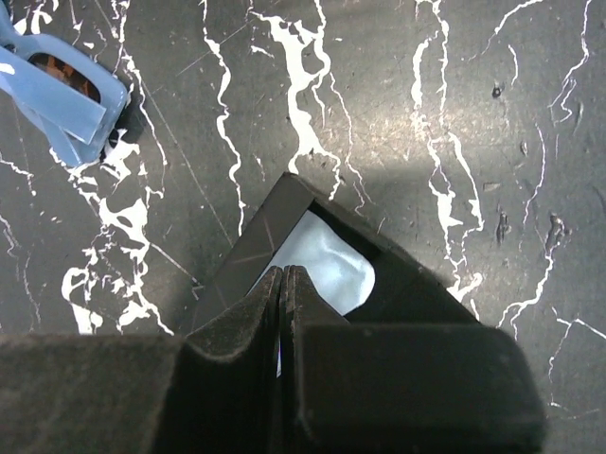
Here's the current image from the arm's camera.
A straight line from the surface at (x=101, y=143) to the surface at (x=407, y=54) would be 5.8 in long.
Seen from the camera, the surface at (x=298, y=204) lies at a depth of 5.8 in.
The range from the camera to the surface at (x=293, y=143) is 6.8 in.
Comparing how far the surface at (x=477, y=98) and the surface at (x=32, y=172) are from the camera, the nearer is the surface at (x=477, y=98).
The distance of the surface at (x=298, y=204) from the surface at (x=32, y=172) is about 6.1 in.
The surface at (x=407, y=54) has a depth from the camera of 6.2 in.
